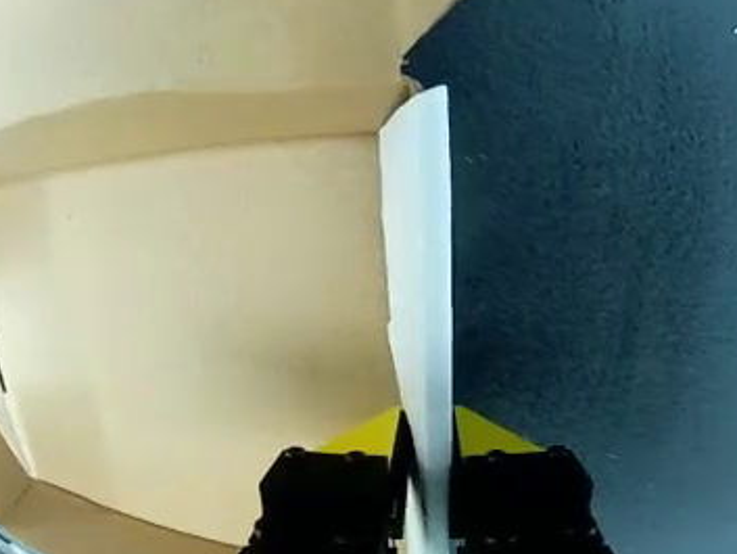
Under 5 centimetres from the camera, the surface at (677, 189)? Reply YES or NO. NO
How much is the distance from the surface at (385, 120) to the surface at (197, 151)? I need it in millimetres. 51 millimetres
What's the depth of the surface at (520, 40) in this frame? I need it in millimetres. 90 millimetres
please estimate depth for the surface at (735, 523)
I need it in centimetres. 10.8 centimetres
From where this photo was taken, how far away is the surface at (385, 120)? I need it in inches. 3.9 inches
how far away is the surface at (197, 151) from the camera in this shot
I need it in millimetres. 107 millimetres
